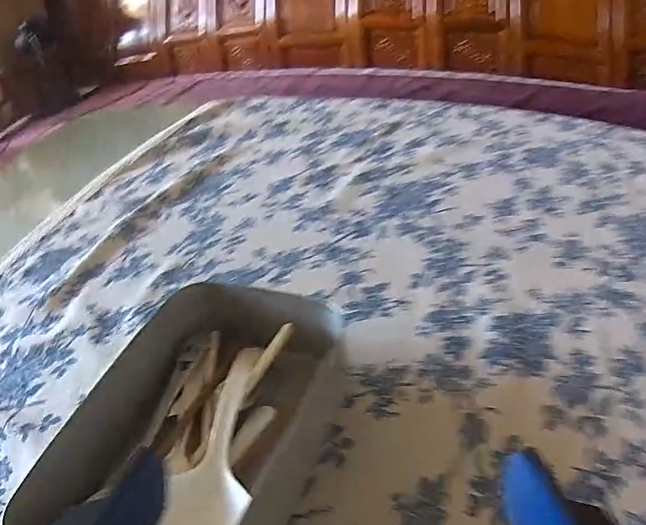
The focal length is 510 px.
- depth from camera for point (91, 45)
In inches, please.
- Measured from the camera, point (91, 45) is 68.7 in away.
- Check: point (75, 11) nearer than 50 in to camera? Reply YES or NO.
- NO
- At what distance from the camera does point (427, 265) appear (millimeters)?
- Looking through the camera, point (427, 265) is about 400 mm away.
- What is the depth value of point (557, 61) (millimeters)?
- The z-distance from the camera to point (557, 61) is 1126 mm.
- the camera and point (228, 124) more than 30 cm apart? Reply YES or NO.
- YES
